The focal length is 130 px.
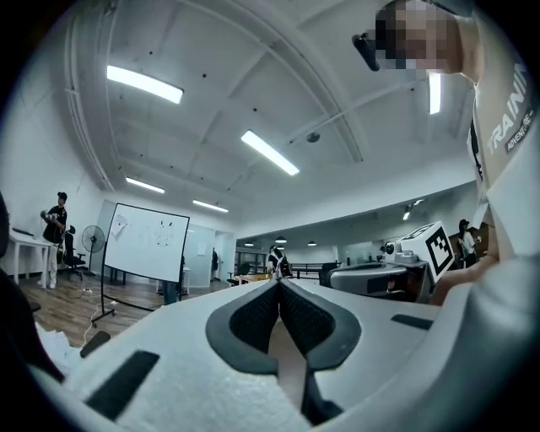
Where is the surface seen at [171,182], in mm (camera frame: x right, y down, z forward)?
(-3686, -1211, 3760)

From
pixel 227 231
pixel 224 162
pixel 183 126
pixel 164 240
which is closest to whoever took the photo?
pixel 164 240

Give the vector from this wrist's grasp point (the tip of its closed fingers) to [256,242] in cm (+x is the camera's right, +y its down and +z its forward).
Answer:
(-77.2, 106.7, 524.2)

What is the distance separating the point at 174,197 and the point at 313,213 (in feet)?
15.89

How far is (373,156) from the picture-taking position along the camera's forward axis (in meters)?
2.31

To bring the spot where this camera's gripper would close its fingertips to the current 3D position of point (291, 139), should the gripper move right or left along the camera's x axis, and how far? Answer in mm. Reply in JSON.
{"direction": "right", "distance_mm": 358}

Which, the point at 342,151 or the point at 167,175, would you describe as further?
the point at 167,175

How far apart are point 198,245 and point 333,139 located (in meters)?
5.32

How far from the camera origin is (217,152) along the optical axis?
292.3 centimetres

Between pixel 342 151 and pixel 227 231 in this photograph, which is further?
pixel 227 231

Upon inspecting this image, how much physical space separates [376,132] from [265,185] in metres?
3.43

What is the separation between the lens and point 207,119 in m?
2.04

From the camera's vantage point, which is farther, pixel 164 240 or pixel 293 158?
pixel 293 158

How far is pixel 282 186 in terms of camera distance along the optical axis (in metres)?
4.16

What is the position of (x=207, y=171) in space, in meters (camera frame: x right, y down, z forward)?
(-2.096, -1.407, 3.616)

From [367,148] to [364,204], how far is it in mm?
1306

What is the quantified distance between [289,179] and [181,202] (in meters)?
4.03

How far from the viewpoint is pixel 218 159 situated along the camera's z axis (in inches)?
124.02

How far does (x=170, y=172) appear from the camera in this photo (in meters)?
3.28

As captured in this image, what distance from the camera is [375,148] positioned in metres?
2.29

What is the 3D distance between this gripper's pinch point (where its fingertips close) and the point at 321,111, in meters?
2.79

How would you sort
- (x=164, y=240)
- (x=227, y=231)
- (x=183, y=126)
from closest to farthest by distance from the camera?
1. (x=164, y=240)
2. (x=183, y=126)
3. (x=227, y=231)

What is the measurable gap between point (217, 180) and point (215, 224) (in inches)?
70.23

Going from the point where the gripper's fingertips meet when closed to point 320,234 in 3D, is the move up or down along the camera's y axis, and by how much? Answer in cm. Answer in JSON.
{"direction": "down", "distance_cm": 67.4}

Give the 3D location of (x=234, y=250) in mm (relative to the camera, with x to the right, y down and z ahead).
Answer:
(-1597, 1357, 4901)

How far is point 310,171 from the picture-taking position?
3.47 metres

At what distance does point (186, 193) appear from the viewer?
14.233 ft
